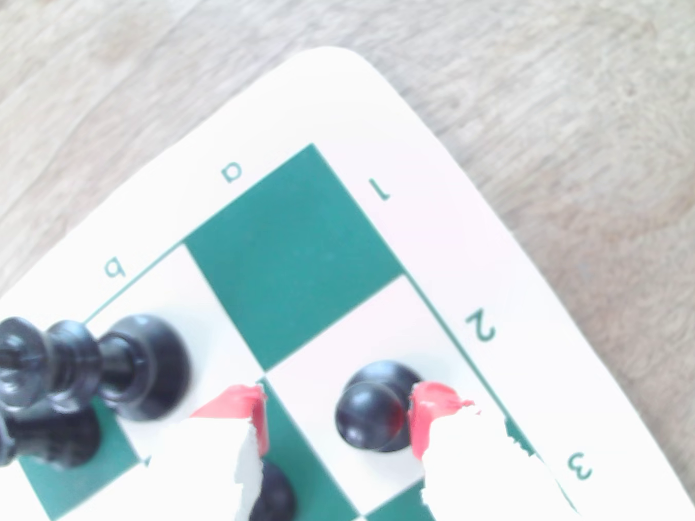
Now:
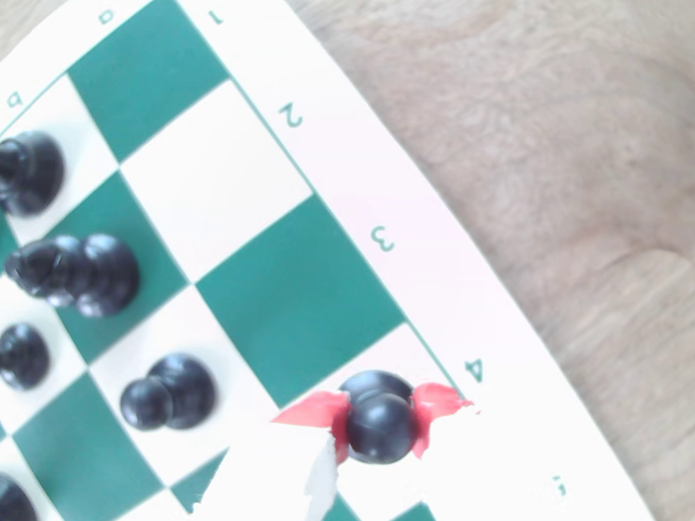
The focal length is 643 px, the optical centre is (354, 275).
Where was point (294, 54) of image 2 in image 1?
[481, 246]
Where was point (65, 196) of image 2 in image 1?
[194, 398]
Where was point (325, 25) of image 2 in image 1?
[514, 208]
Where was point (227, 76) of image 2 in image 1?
[401, 271]
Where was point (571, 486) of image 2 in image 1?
out of view
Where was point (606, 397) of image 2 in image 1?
out of view
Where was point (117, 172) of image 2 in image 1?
[263, 381]
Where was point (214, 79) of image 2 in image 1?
[384, 273]
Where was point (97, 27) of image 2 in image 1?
[221, 185]
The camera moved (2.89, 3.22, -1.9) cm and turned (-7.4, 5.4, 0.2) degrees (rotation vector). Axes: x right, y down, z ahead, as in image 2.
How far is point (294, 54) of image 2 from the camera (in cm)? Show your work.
In image 1: (481, 246)
Lens distortion: too large to triangulate
Estimated depth ≈ 15.1 cm
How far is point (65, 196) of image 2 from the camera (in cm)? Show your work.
In image 1: (194, 398)
Lens distortion: too large to triangulate
Estimated depth ≈ 15.4 cm
